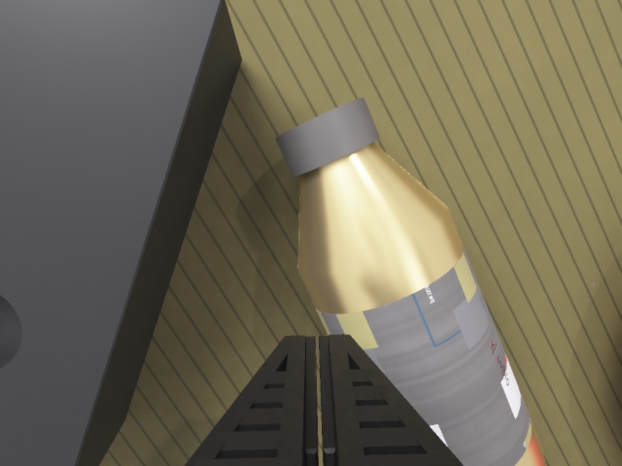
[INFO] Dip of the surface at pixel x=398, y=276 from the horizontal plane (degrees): 2
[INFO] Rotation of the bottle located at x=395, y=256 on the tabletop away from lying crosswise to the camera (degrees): 66
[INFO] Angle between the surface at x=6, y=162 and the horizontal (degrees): 0
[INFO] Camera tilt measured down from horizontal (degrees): 80
